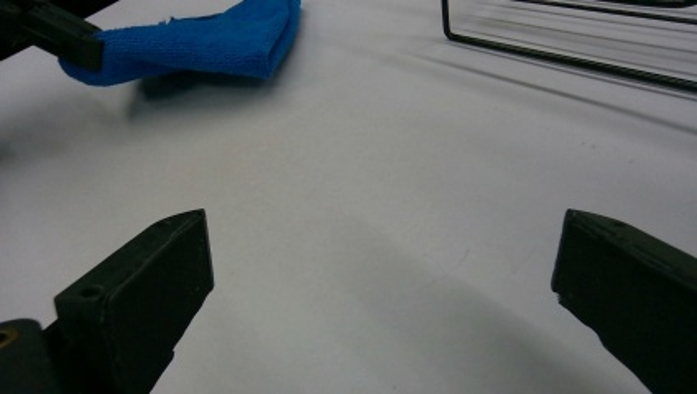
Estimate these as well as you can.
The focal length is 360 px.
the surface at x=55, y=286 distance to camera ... 19.3 centimeters
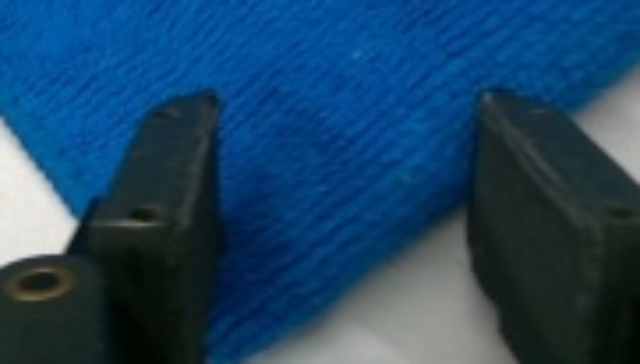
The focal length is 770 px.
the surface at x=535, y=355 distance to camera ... 7.9 centimeters
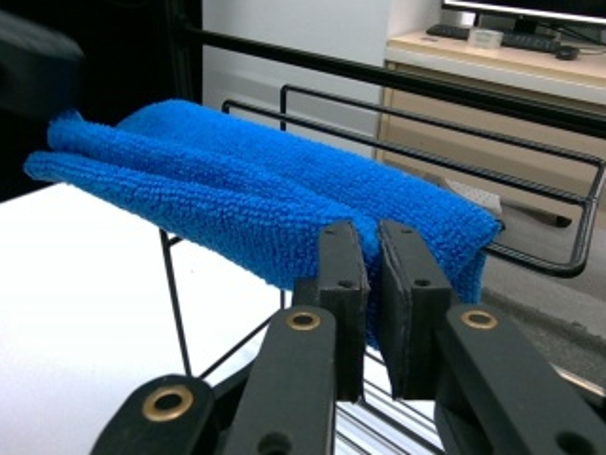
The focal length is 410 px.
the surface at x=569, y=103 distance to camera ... 106.9 centimeters
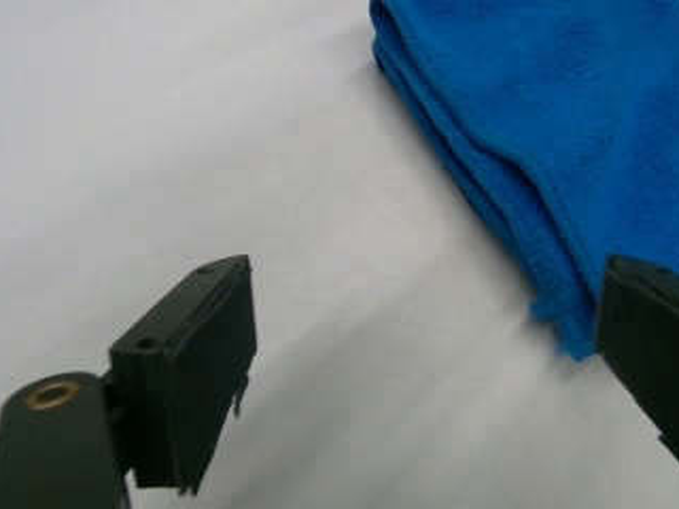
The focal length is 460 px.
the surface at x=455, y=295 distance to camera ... 14.4 centimeters
